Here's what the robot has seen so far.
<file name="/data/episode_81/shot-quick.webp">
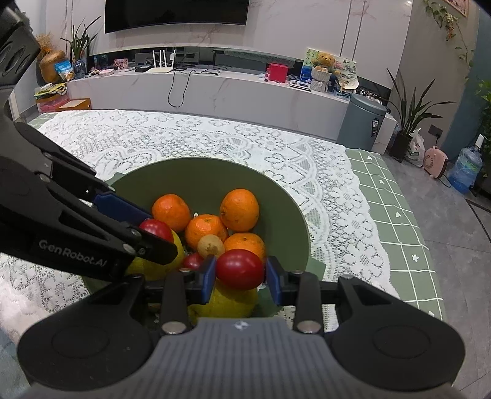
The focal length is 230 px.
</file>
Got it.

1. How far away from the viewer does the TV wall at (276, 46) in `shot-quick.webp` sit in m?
1.37 meters
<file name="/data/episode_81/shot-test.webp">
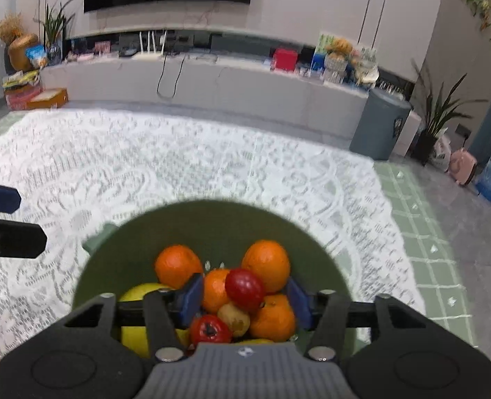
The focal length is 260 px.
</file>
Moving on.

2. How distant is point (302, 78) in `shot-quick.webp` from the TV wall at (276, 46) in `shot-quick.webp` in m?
0.31 meters
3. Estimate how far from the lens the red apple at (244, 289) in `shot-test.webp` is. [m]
0.19 meters
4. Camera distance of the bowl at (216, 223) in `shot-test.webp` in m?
0.23 meters
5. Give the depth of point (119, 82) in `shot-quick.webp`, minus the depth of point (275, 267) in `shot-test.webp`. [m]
1.24 meters
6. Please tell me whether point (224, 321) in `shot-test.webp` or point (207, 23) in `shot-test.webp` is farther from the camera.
point (207, 23) in `shot-test.webp`
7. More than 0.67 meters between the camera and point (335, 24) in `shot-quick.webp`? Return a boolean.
true
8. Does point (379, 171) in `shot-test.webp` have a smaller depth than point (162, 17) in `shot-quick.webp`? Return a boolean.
true
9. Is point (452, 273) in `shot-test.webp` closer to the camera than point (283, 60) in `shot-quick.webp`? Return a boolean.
true
